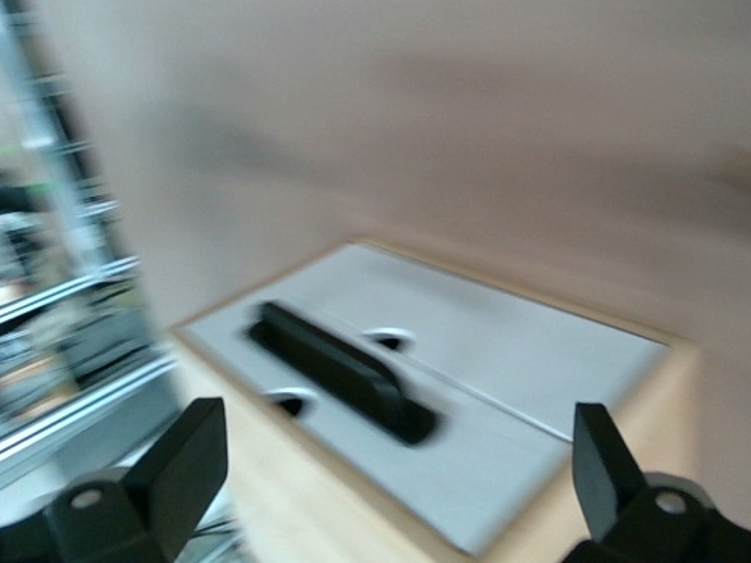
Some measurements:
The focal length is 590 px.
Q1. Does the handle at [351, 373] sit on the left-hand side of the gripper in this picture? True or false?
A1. true

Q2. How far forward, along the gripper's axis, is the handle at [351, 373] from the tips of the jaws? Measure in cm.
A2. I'd say 18.0 centimetres.

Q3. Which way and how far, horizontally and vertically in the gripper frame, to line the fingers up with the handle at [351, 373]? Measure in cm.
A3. It's 4.3 centimetres left and 6.4 centimetres down.

